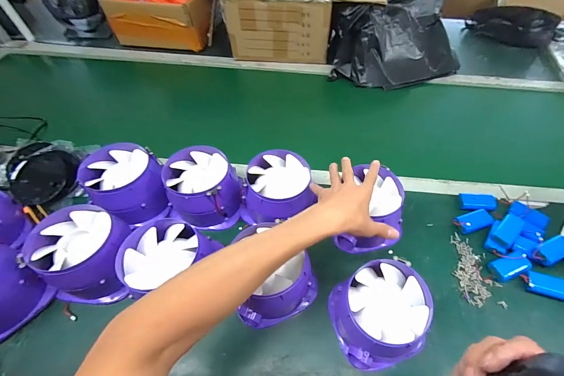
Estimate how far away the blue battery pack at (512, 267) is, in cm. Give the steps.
Endpoints: (492, 275), (529, 260)
Real span ≈ 7.2 cm
Apparent span = sqrt((529 - 492)^2 + (275 - 260)^2) = 40 px
Focal length ≈ 280 px
Distance = focal length * real span / apparent span = 280 * 7.2 / 40 = 50.4 cm
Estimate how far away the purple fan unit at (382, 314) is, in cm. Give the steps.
Endpoints: (379, 259), (379, 370)
Real span ≈ 16.6 cm
Apparent span = 370 - 259 = 111 px
Distance = focal length * real span / apparent span = 280 * 16.6 / 111 = 41.9 cm
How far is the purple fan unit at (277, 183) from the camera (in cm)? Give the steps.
Endpoints: (278, 149), (278, 222)
Real span ≈ 13.9 cm
Apparent span = 222 - 149 = 73 px
Distance = focal length * real span / apparent span = 280 * 13.9 / 73 = 53.3 cm
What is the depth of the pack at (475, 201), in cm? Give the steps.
Endpoints: (459, 201), (497, 202)
Real span ≈ 7.9 cm
Apparent span = sqrt((497 - 459)^2 + (202 - 201)^2) = 38 px
Distance = focal length * real span / apparent span = 280 * 7.9 / 38 = 58.2 cm
